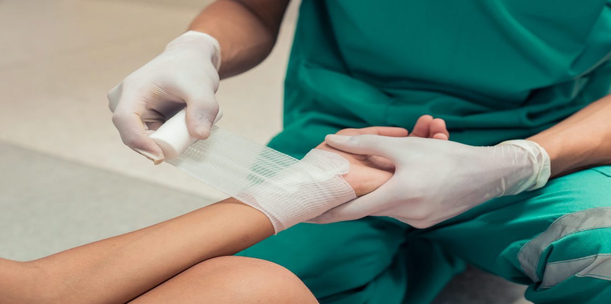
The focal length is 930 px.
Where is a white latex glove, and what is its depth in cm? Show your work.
Location: (438, 176)
Opposite edges: (310, 220), (549, 165)
Apparent size = sqrt((549 - 310)**2 + (220 - 165)**2) = 245 px
Actual size ~ 22.0 cm
Depth = focal length * actual size / apparent size = 930 * 22.0 / 245 = 83.5 cm
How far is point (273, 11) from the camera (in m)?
1.046
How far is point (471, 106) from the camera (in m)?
0.927
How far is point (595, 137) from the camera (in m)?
0.865
